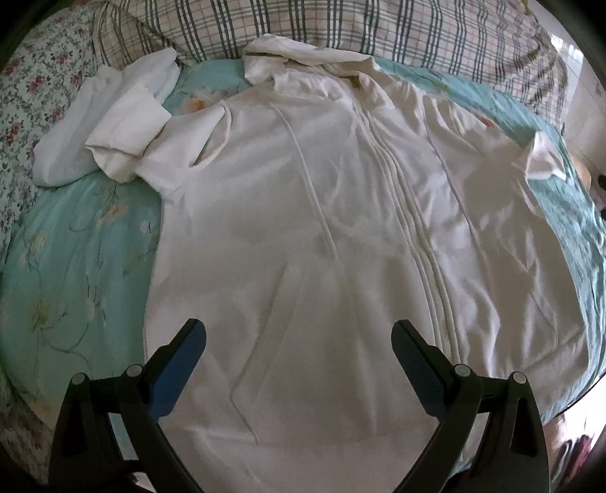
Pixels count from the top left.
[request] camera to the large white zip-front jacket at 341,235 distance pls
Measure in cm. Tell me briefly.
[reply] 22.1cm.
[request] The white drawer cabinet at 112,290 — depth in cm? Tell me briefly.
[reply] This photo doesn't show any white drawer cabinet.
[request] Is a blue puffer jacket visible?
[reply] no
